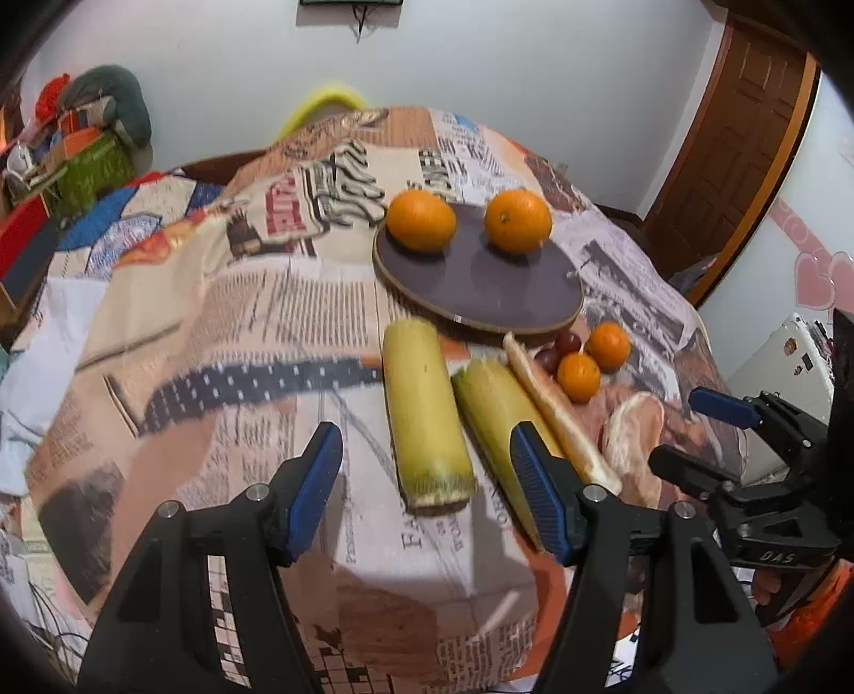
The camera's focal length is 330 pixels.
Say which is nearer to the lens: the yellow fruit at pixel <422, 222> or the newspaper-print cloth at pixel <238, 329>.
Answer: newspaper-print cloth
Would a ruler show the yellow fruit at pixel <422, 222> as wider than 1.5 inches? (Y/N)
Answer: Y
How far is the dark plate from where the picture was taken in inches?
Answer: 10.9
